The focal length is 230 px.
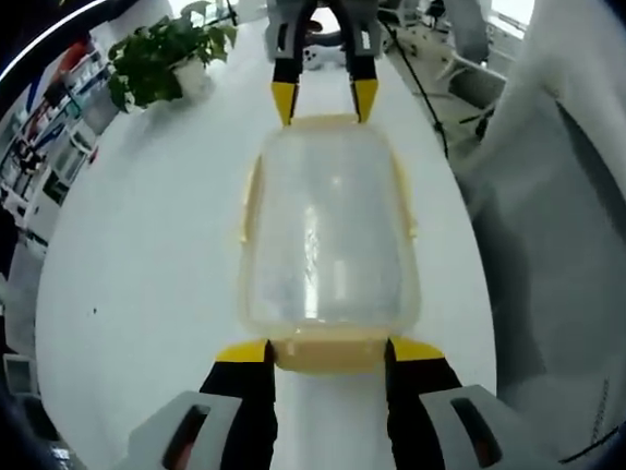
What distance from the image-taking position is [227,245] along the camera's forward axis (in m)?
0.267

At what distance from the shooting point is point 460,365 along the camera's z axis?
0.555 ft

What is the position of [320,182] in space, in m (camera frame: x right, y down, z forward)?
(0.007, -0.052, 0.225)

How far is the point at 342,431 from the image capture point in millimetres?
161

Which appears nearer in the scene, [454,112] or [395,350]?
[395,350]

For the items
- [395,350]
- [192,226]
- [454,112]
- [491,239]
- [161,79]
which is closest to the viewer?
[395,350]

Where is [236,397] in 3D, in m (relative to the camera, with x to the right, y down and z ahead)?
(-0.026, 0.053, 0.060)

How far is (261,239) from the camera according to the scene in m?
0.211

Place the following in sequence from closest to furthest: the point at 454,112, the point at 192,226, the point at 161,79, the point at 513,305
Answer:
1. the point at 513,305
2. the point at 192,226
3. the point at 161,79
4. the point at 454,112

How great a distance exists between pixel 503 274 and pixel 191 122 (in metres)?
0.622

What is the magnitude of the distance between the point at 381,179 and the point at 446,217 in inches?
3.89

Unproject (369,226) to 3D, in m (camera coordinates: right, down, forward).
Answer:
(0.050, -0.008, 0.203)

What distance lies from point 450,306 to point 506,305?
0.267 feet

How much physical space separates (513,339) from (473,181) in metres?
0.206

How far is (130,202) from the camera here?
34.6cm

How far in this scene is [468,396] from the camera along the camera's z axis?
0.047 meters

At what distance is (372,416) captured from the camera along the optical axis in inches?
6.46

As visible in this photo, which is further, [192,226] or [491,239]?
[192,226]

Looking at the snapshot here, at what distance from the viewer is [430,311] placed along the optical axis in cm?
20.1

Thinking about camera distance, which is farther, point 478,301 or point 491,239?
point 491,239

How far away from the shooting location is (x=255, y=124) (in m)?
0.369

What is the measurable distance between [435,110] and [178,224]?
1800 mm

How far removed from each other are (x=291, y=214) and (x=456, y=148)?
1424 mm
